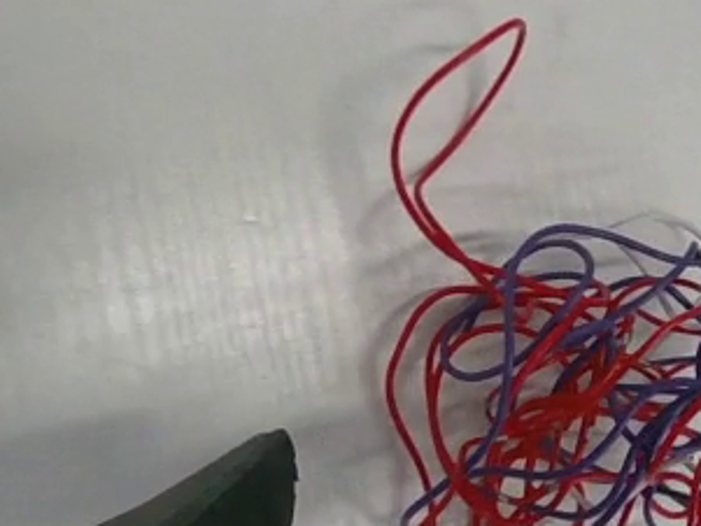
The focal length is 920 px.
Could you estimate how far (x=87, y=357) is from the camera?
185mm

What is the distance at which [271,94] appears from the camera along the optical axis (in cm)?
20.0

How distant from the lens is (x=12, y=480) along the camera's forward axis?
0.588 ft

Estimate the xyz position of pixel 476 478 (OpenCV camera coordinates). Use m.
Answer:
(0.027, 0.047, 0.194)

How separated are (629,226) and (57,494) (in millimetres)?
146

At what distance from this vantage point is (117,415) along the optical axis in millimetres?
186

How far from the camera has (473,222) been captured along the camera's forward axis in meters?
0.215

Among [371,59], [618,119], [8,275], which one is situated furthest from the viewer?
[618,119]

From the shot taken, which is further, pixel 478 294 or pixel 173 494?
pixel 478 294

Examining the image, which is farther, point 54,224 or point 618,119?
point 618,119

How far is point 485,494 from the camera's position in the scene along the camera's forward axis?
0.636 ft

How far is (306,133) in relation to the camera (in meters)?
0.202

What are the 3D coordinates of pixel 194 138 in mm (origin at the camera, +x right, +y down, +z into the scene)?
(-30, -24, 194)

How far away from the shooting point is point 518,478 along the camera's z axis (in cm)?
19.5

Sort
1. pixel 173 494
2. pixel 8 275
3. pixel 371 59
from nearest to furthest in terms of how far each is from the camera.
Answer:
1. pixel 173 494
2. pixel 8 275
3. pixel 371 59

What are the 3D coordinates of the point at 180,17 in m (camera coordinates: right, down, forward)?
(-0.033, -0.048, 0.195)

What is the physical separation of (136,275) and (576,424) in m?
0.099

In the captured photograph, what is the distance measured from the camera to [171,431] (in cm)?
18.9

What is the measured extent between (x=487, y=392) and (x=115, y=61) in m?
0.105

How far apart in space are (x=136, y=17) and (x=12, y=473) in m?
0.090

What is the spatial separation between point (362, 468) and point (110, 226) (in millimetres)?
72

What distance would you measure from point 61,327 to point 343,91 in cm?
7.6

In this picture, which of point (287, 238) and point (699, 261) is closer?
point (287, 238)
